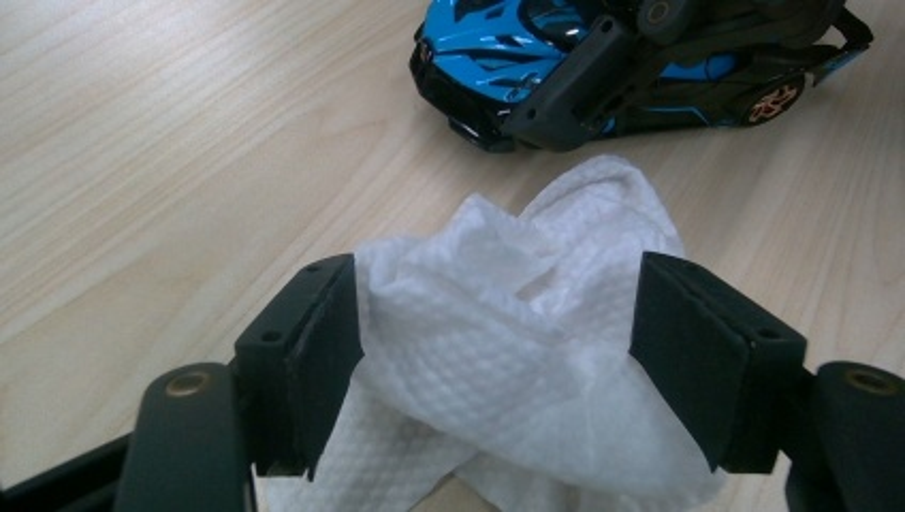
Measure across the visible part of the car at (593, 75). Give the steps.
Real span ≈ 14.4 cm
Edge pixels: (413, 75), (827, 75)
Span in the image = 827 - 413 = 414 px
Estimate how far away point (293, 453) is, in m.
0.06
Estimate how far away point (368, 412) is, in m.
0.10
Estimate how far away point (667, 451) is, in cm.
8.6
